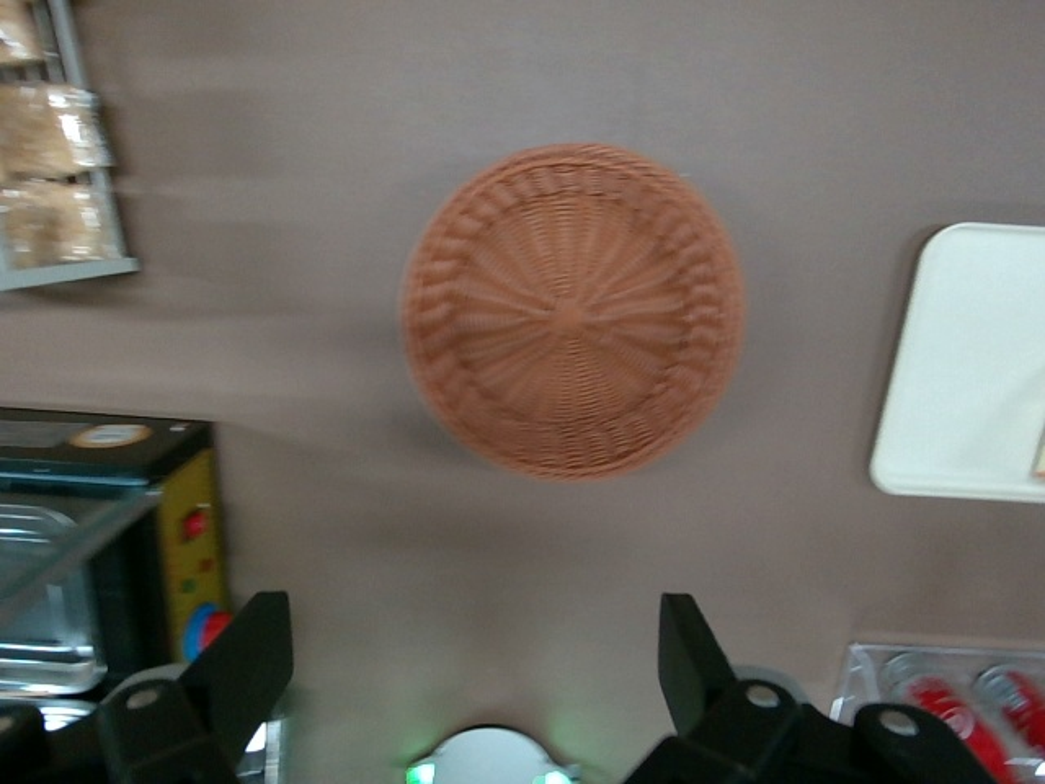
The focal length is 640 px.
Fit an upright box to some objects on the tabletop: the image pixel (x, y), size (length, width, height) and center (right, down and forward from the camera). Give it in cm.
brown wicker basket: [572, 311]; [28.4, 28.3, 6.2]; [4.4, -6.6, 57.4] cm

